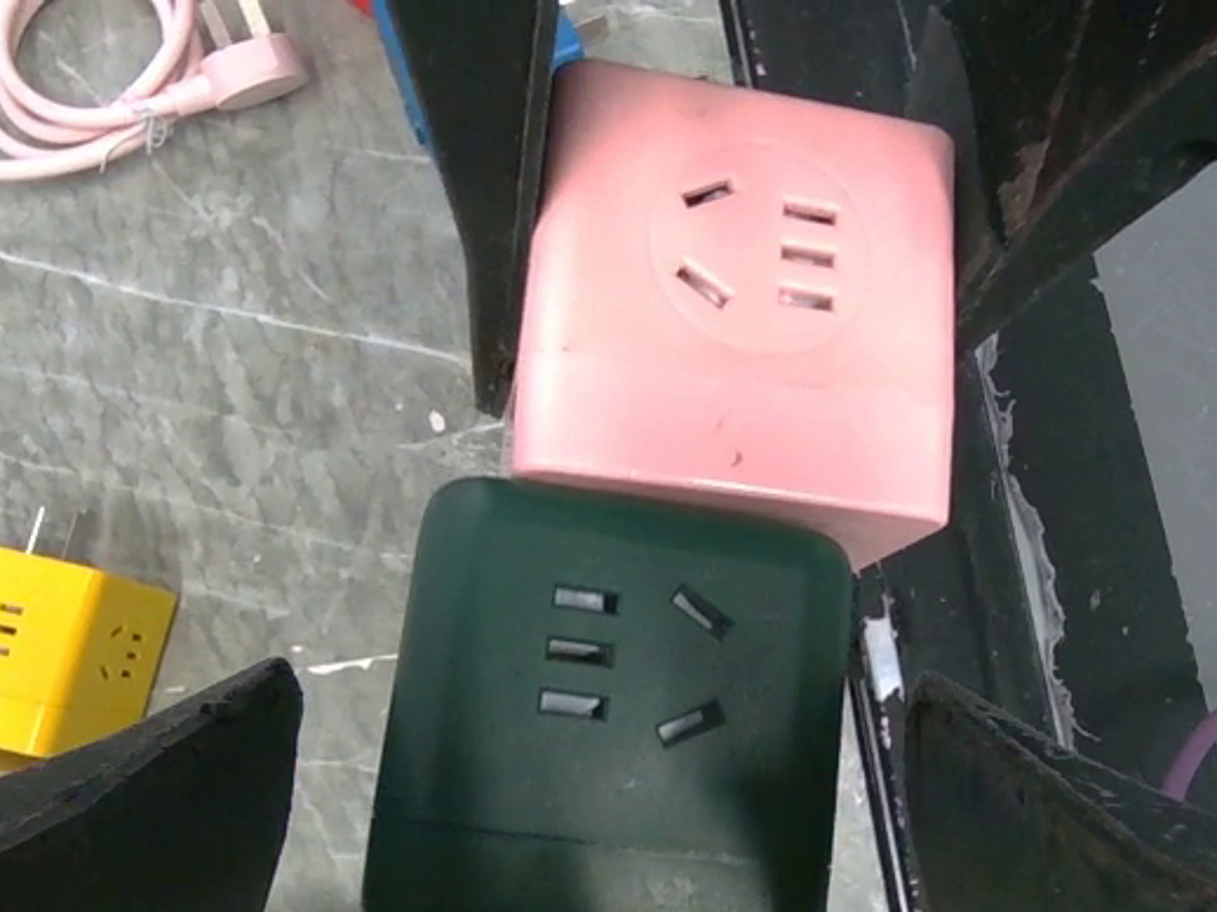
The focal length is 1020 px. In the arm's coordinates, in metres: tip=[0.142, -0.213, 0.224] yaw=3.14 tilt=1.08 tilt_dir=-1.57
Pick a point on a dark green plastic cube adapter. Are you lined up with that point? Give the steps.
Dark green plastic cube adapter: pixel (600, 833)
Going straight down, the gripper lands at: (601, 689)
Offset right in the picture ≈ 0.001 m
Offset up in the picture ≈ -0.019 m
Picture right, in the arm's axes = (cos(yaw), sin(yaw)) = (cos(3.14), sin(3.14)) = (-1.000, 0.002)
Picture up, in the arm's axes = (-sin(yaw), cos(yaw)) = (-0.002, -1.000)
Move = offset right * picture right + offset up * picture up = 0.001 * (-1.000, 0.002) + (-0.019) * (-0.002, -1.000) = (-0.001, 0.019) m
Target = tip + move = (0.142, -0.213) + (-0.001, 0.019) = (0.141, -0.194) m
Length of the move = sqrt((-0.001)^2 + 0.019^2) = 0.019 m
Lined up (within 0.02 m)? 0.019 < 0.02, so yes
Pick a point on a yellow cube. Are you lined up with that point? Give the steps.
Yellow cube: pixel (27, 635)
Going straight down, the gripper lands at: (601, 689)
Offset right in the picture ≈ -0.181 m
Offset up in the picture ≈ 0.026 m
Picture right, in the arm's axes = (cos(yaw), sin(yaw)) = (cos(3.14), sin(3.14)) = (-1.000, 0.002)
Picture up, in the arm's axes = (-sin(yaw), cos(yaw)) = (-0.002, -1.000)
Move = offset right * picture right + offset up * picture up = -0.181 * (-1.000, 0.002) + 0.026 * (-0.002, -1.000) = (0.181, -0.026) m
Target = tip + move = (0.142, -0.213) + (0.181, -0.026) = (0.323, -0.239) m
Length of the move = sqrt(0.181^2 + (-0.026)^2) = 0.183 m
Lined up (within 0.02 m)? 0.183 >= 0.02, so no
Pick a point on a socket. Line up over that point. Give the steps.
Socket: pixel (738, 327)
Going straight down, the gripper lands at: (601, 689)
Offset right in the picture ≈ 0.018 m
Offset up in the picture ≈ 0.045 m
Picture right, in the arm's axes = (cos(yaw), sin(yaw)) = (cos(3.14), sin(3.14)) = (-1.000, 0.002)
Picture up, in the arm's axes = (-sin(yaw), cos(yaw)) = (-0.002, -1.000)
Move = offset right * picture right + offset up * picture up = 0.018 * (-1.000, 0.002) + 0.045 * (-0.002, -1.000) = (-0.018, -0.045) m
Target = tip + move = (0.142, -0.213) + (-0.018, -0.045) = (0.124, -0.258) m
Length of the move = sqrt((-0.018)^2 + (-0.045)^2) = 0.048 m
Lined up already (within 0.02 m)? 0.048 >= 0.02, so no
